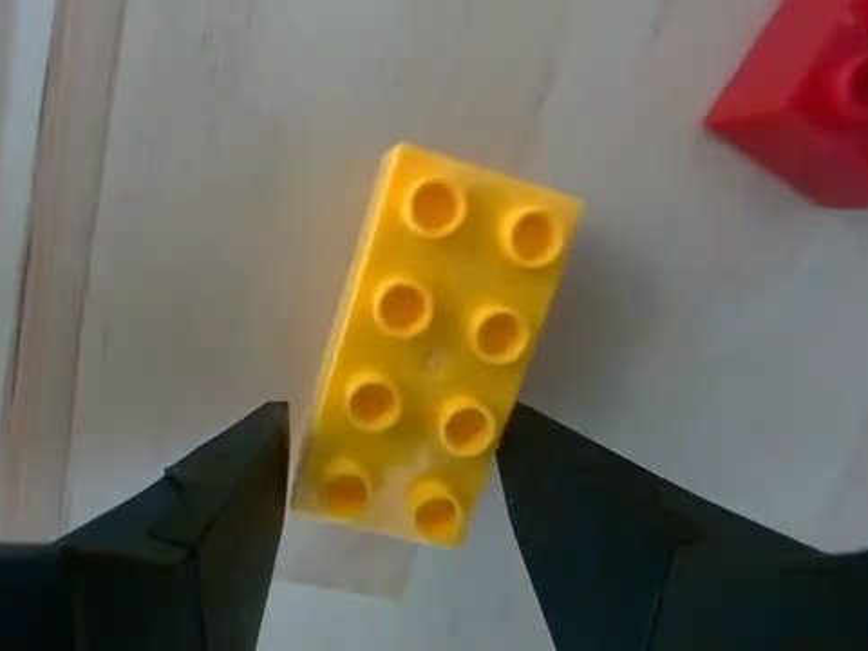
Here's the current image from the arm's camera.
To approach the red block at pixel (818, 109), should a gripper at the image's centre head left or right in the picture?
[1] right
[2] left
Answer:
[1]
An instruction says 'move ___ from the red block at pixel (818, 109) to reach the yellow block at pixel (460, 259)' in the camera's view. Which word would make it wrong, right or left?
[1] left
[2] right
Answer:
[2]
